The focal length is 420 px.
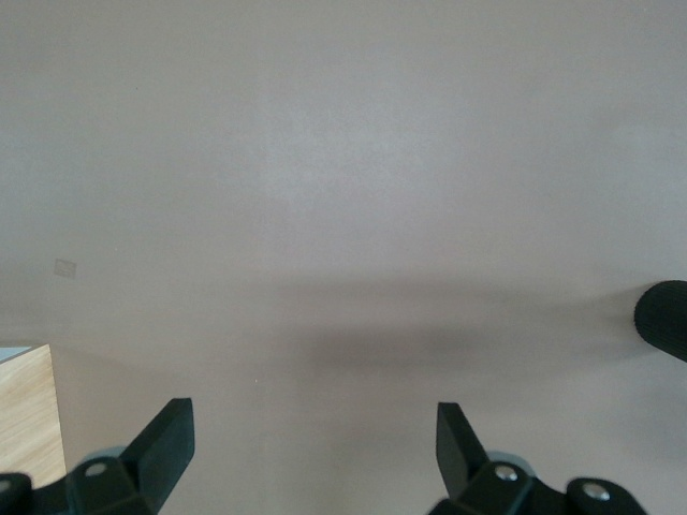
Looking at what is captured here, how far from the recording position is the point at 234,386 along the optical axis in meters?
0.580

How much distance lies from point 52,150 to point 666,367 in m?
0.876

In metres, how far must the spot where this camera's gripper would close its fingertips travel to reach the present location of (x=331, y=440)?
0.467

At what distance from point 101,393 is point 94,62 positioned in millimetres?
449

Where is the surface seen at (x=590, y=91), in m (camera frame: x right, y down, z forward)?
(0.309, -0.212, 0.519)

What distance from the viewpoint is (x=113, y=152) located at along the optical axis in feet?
1.783

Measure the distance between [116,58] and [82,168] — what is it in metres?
0.150

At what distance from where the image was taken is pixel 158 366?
1.900 ft

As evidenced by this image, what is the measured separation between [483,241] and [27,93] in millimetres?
627

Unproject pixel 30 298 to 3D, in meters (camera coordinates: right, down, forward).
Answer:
(-0.438, 0.055, 0.571)

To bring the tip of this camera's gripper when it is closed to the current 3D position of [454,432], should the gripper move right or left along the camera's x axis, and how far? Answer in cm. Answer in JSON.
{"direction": "right", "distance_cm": 4.4}

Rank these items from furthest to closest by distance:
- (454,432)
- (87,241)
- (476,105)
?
(87,241) > (476,105) > (454,432)

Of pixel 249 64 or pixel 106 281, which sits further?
pixel 106 281

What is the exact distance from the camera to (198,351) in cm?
57.5

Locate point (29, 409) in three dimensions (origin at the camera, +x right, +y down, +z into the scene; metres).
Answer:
(-0.420, 0.199, 0.545)

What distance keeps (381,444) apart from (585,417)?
11.28 inches

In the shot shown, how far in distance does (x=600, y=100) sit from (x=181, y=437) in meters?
0.596

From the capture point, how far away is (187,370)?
579 mm

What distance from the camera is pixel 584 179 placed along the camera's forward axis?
533 mm

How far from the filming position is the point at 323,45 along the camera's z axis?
1.707ft

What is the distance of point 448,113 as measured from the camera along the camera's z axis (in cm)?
52.7

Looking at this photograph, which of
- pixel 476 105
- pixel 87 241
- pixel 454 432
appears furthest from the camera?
pixel 87 241

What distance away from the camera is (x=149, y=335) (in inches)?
22.59

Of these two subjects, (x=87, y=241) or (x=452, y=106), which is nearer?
(x=452, y=106)

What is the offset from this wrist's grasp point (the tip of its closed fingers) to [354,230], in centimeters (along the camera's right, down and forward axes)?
(2.2, -9.8, 38.5)

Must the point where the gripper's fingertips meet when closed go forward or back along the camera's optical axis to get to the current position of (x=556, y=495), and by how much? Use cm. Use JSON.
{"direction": "back", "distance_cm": 6.0}
